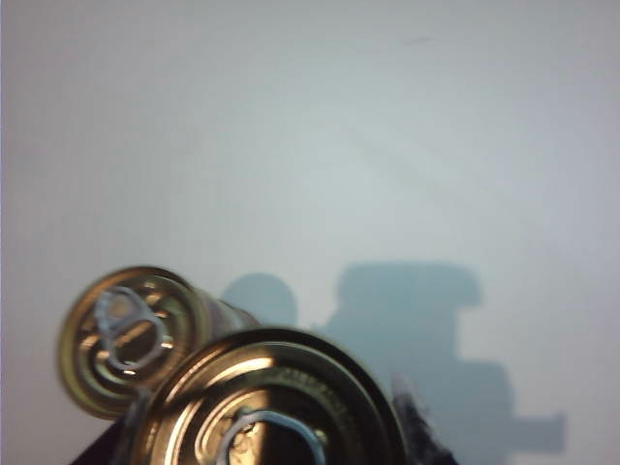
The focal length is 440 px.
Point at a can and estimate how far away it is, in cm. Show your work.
Location: (274, 396)
Edge pixels: (154, 396), (384, 396)
Apparent size = 384 - 154 = 230 px
Physical size ~ 4.8 cm
Depth = focal length * physical size / apparent size = 440 * 4.8 / 230 = 9.2 cm
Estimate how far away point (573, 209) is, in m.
0.290
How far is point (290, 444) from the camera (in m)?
0.088
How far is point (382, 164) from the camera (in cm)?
32.0
